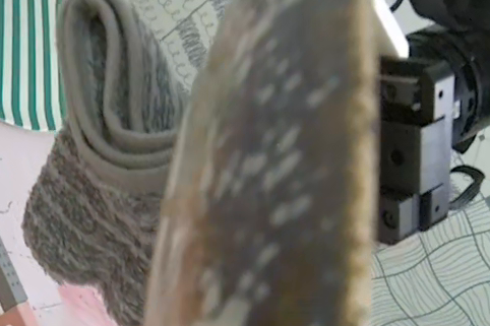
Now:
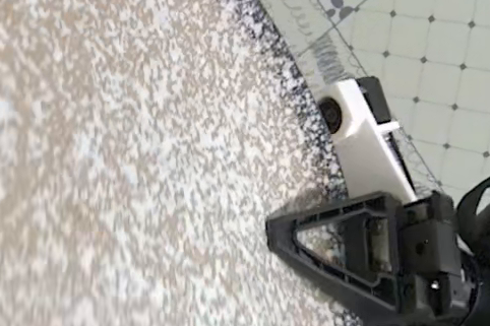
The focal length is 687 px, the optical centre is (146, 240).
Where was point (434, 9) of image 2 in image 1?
out of view
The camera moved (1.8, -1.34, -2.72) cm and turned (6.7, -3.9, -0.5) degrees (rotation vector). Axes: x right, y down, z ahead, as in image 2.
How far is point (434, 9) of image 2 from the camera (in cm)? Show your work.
In image 1: out of view, so can't triangulate
Estimated depth ≈ 73.0 cm
